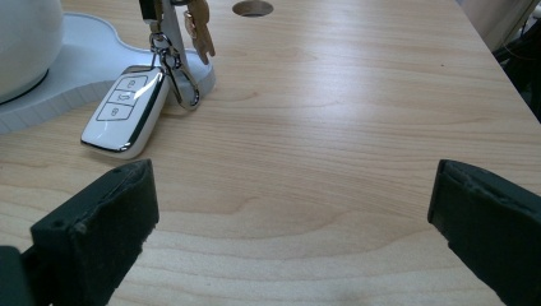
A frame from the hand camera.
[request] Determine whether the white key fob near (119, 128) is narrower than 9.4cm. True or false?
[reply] True
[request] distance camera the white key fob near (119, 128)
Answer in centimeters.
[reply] About 17.2cm.
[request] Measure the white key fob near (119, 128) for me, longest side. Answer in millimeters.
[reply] I'd say 64mm.
